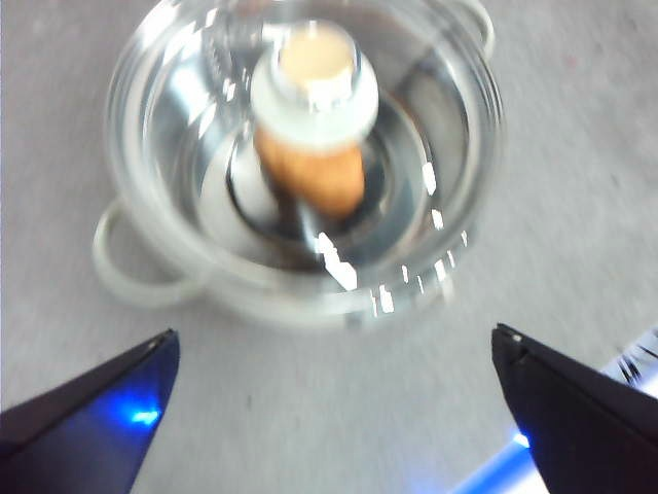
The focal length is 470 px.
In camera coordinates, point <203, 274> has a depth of 26.6 centimeters.
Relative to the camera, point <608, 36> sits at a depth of 49.2 centimeters.
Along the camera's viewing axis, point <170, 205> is 28.6 centimeters out.
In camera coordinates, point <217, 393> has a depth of 37.9 centimeters.
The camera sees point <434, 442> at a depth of 7.6 centimeters.
